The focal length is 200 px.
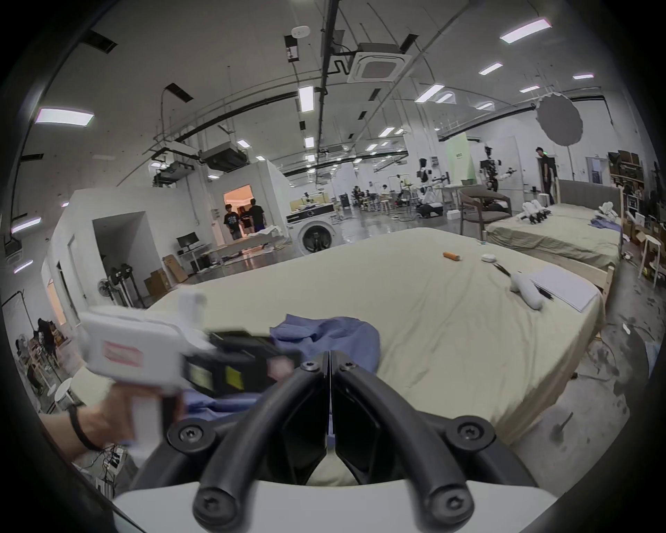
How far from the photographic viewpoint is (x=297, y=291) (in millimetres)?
735

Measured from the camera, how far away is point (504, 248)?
608 mm

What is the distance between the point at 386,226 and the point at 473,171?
2.81 meters

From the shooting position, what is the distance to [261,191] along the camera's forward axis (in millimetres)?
6605

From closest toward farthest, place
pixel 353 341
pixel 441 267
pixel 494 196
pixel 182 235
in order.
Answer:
pixel 353 341, pixel 441 267, pixel 494 196, pixel 182 235

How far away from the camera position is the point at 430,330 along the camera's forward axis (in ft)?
1.19

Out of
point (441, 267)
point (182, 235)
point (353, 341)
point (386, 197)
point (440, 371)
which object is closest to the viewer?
point (440, 371)

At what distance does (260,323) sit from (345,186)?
27.430 ft

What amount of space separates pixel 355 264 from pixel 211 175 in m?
7.62

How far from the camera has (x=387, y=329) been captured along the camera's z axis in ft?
1.33

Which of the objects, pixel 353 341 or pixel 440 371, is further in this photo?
pixel 353 341

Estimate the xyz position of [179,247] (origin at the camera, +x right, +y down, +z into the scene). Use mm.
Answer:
(-4902, -603, 5044)

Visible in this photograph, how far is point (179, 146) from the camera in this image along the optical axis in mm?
3287

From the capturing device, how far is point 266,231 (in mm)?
2160

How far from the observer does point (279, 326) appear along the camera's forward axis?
0.49m

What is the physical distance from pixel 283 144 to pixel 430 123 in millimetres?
6421

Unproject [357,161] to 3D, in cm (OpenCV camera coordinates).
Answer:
(106.7, -461.5, 783.1)

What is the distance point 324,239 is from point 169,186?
253.71 inches

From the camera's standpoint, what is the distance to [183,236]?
4.95 meters

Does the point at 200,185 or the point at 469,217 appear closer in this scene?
the point at 469,217

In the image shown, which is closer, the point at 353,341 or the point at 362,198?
the point at 353,341

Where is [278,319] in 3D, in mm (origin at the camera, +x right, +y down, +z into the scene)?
(-164, 158, 564)

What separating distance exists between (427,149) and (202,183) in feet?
27.04
